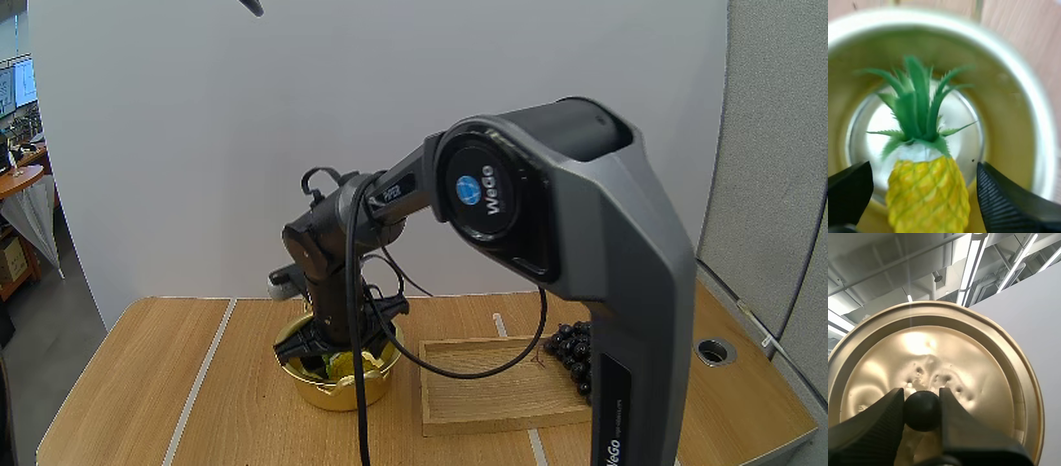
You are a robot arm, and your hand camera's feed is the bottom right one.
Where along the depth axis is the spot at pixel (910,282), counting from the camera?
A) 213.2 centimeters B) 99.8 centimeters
A)
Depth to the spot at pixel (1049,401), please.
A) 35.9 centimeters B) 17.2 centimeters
A)
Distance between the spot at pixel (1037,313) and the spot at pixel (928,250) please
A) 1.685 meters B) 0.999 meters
A)
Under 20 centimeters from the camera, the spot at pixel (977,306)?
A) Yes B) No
B)
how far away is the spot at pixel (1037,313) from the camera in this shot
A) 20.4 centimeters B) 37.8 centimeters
B)
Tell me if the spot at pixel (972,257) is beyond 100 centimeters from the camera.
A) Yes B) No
A)
